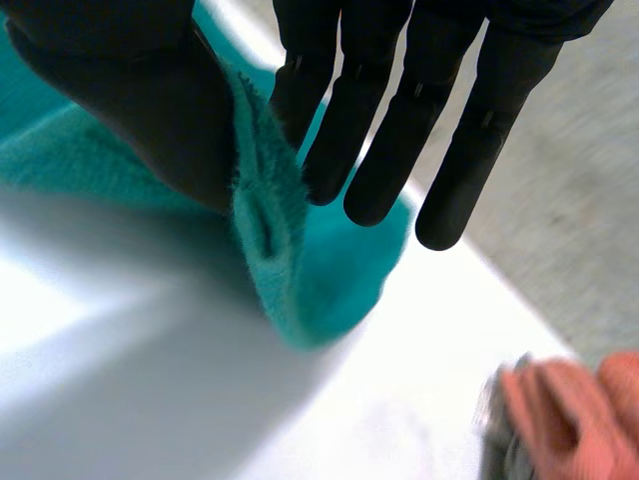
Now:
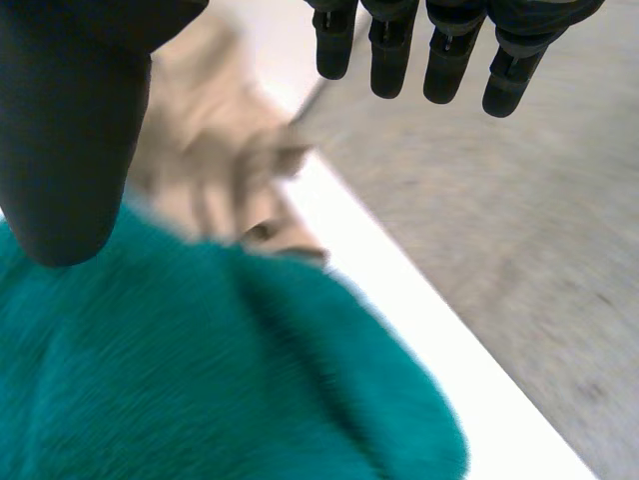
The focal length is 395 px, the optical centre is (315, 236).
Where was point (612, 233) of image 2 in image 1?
out of view
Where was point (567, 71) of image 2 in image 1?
out of view
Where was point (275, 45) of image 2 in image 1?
out of view
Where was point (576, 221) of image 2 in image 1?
out of view
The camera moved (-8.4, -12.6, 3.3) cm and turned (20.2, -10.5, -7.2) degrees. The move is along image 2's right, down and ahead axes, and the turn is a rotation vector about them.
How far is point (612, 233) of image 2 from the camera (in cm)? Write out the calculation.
In image 1: out of view, so can't triangulate
Depth ≈ 52.5 cm
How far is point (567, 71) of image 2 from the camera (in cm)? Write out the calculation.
In image 1: out of view, so can't triangulate
Depth ≈ 58.9 cm
